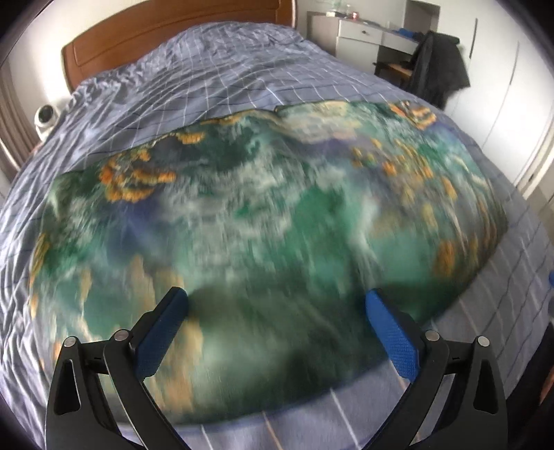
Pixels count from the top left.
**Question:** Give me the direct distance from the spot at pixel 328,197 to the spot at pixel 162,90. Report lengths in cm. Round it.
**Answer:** 64 centimeters.

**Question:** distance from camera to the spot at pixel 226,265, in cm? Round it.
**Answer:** 11 centimeters.

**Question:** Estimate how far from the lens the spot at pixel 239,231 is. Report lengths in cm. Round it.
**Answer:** 12 centimeters.

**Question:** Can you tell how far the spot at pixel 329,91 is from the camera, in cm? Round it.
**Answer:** 41 centimeters.

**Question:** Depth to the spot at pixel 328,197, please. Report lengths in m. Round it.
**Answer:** 0.13 meters.

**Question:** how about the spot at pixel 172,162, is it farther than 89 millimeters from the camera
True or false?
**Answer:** True.

